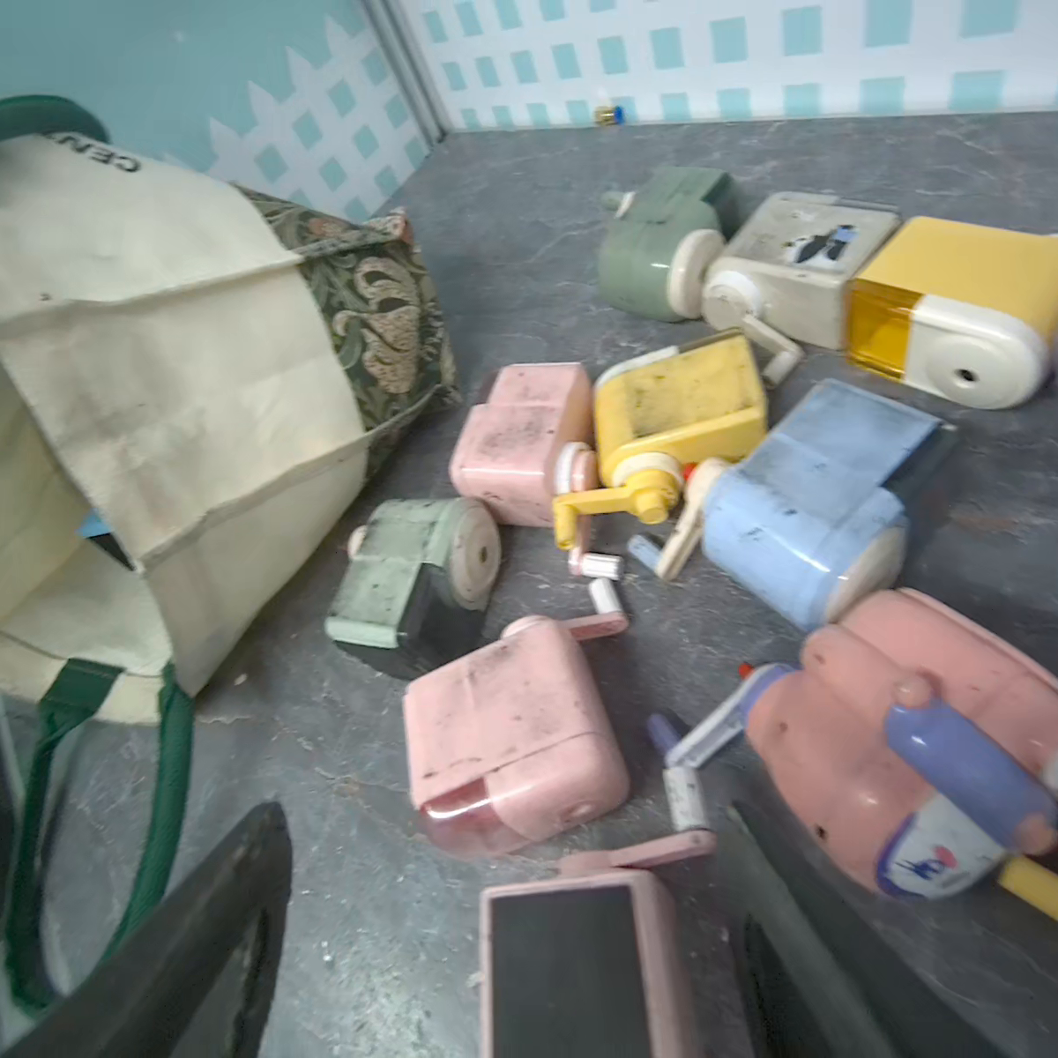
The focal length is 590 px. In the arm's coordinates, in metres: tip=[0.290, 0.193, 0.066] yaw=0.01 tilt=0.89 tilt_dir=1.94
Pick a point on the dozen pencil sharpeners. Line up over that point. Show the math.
Dozen pencil sharpeners: pixel (515, 762)
Going straight down, the gripper lands at: (673, 796)
Gap right in the picture ≈ -0.059 m
Gap up in the picture ≈ 0.012 m
Picture right, in the arm's axes = (cos(yaw), sin(yaw)) = (cos(0.01), sin(0.01)) = (1.000, 0.010)
Picture up, in the arm's axes = (-sin(yaw), cos(yaw)) = (-0.010, 1.000)
Move = gap right × picture right + gap up × picture up = -0.059 × (1.000, 0.010) + 0.012 × (-0.010, 1.000) = (-0.059, 0.011) m
Target = tip + move = (0.290, 0.193) + (-0.059, 0.011) = (0.231, 0.204) m
Distance to move = √((-0.059)² + 0.011²) = 0.060 m
Lined up to begin with (within 0.02 m)? 0.060 ≥ 0.02, so no
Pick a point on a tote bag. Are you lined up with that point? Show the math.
Tote bag: pixel (114, 366)
Going straight down, the gripper lands at: (673, 796)
Gap right in the picture ≈ -0.233 m
Gap up in the picture ≈ 0.176 m
Picture right, in the arm's axes = (cos(yaw), sin(yaw)) = (cos(0.01), sin(0.01)) = (1.000, 0.010)
Picture up, in the arm's axes = (-sin(yaw), cos(yaw)) = (-0.010, 1.000)
Move = gap right × picture right + gap up × picture up = -0.233 × (1.000, 0.010) + 0.176 × (-0.010, 1.000) = (-0.235, 0.174) m
Target = tip + move = (0.290, 0.193) + (-0.235, 0.174) = (0.055, 0.367) m
Distance to move = √((-0.235)² + 0.174²) = 0.292 m
Lined up (within 0.02 m)? 0.292 ≥ 0.02, so no
